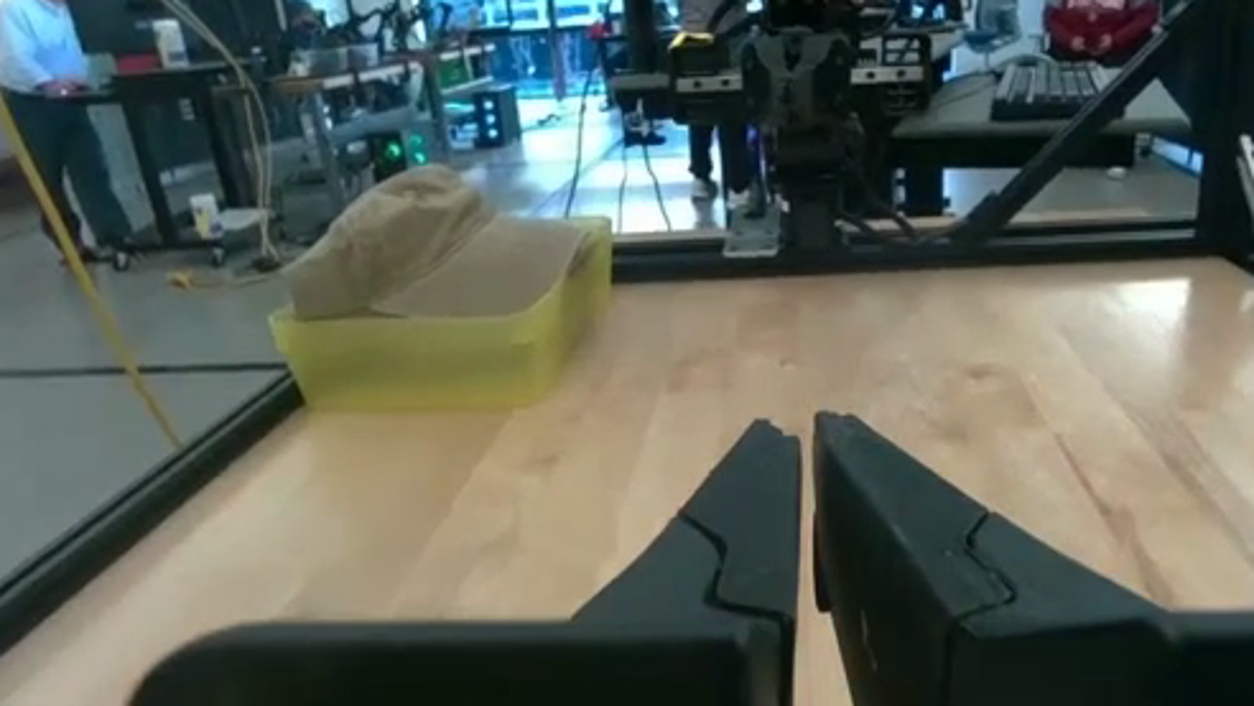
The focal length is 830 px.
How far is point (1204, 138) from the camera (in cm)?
71.0
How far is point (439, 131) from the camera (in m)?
4.98
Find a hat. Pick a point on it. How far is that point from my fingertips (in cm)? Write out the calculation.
Where the fingertips would meet: at (797, 435), depth ≈ 11.0 cm
Hat: at (421, 256), depth ≈ 57.4 cm
Forward = object depth − fingertip depth = 57.4 − 11.0 = 46.4 cm
Right of the fingertips ≈ -21.8 cm
Down from the fingertips ≈ -4.3 cm
Straight-line distance = √(forward² + right² + down²) = √(46.4² + (-21.8)² + (-4.3)²) = 51.4 cm
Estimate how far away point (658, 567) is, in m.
0.07
